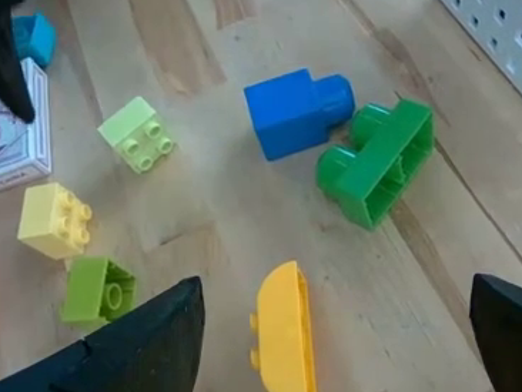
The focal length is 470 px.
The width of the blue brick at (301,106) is 58 millimeters.
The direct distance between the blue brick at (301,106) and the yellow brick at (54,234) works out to 148 millimeters.
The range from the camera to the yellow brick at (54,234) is 246 millimeters.
